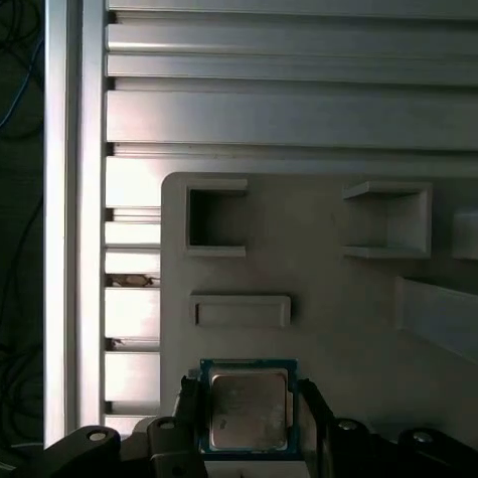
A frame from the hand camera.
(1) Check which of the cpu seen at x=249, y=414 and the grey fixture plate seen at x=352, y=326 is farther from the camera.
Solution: grey fixture plate
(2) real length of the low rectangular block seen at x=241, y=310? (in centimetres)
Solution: 6
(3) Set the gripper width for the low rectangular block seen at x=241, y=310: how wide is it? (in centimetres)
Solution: 2
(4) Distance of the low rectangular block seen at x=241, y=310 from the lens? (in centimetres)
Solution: 23
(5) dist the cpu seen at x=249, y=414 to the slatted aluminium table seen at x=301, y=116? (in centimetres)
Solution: 17
